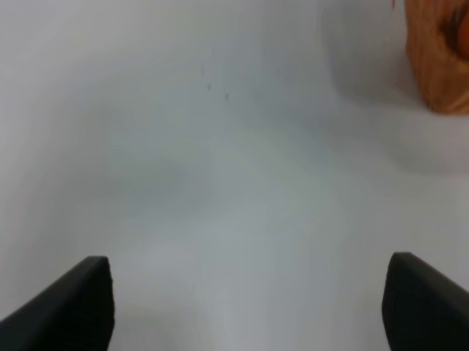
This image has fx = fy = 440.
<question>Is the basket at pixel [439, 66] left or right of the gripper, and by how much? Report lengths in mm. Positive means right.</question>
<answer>+185</answer>
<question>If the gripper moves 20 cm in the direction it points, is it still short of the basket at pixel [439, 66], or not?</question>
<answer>yes</answer>
